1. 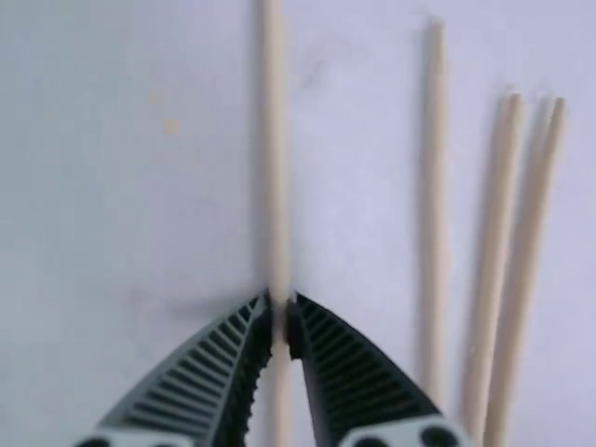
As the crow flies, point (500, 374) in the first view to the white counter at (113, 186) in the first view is 0.159 meters.
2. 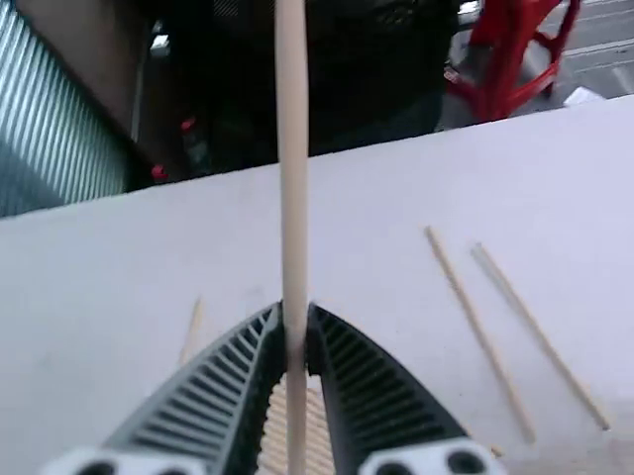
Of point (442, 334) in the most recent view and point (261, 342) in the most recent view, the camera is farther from point (442, 334) in the most recent view.
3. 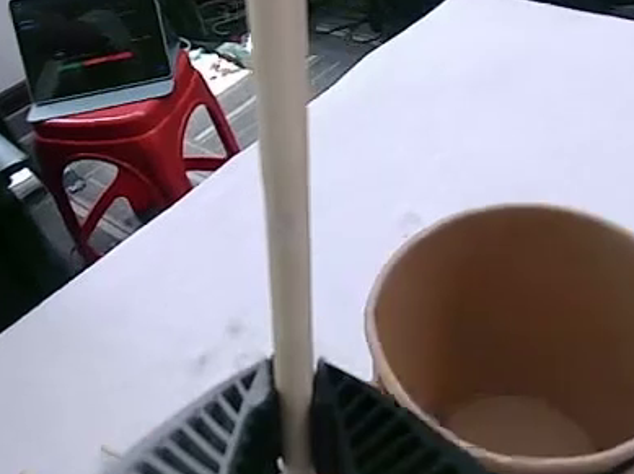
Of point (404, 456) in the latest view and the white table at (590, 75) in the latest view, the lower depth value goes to point (404, 456) in the latest view.
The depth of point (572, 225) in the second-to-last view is 0.385 meters.
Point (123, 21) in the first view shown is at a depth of 0.115 meters.
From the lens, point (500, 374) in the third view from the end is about 0.169 meters away.
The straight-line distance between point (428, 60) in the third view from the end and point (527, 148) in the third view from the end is 0.046 meters.
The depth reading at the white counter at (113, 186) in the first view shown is 0.127 meters.
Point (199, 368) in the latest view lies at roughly 0.375 meters from the camera.
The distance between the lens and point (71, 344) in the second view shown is 0.380 meters.
